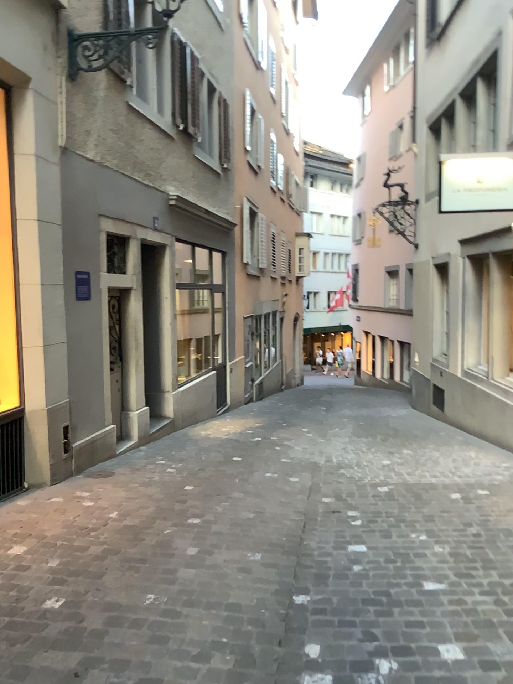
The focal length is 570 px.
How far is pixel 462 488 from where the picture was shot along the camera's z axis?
4.76 meters

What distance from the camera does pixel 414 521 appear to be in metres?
4.00

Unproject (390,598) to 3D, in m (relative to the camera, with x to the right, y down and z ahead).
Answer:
(0.68, 1.33, 2.86)

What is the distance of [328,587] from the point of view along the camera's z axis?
9.82 feet

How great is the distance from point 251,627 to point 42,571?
4.09 feet

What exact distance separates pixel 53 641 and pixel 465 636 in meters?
1.79

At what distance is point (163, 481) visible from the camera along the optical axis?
495 cm

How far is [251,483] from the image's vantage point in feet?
16.4

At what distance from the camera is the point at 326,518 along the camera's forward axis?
162 inches

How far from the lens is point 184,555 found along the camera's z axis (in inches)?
132

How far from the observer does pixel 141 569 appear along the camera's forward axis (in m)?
3.14

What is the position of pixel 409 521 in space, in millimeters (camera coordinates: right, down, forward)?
(1085, 1319, 4004)

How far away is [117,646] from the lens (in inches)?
93.9

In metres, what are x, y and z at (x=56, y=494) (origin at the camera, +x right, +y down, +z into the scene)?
(-1.58, 1.27, 4.50)
